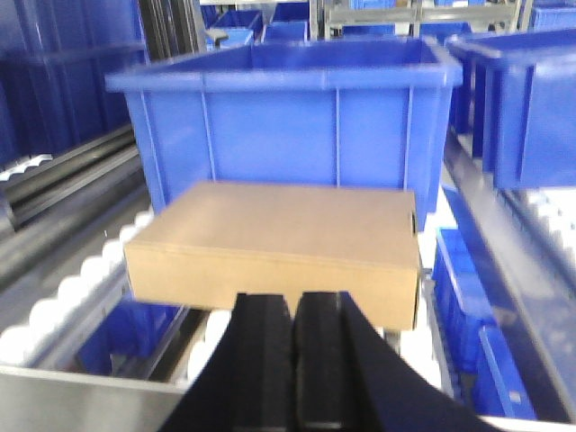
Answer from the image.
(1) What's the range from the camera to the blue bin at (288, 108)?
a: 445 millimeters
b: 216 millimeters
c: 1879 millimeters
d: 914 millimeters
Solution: a
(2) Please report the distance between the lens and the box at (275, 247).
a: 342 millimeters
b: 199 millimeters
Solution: a
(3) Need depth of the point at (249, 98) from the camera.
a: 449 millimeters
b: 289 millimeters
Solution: a
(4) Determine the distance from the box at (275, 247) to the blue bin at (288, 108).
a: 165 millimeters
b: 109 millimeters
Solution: a
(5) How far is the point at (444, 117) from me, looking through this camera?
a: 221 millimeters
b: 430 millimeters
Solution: b
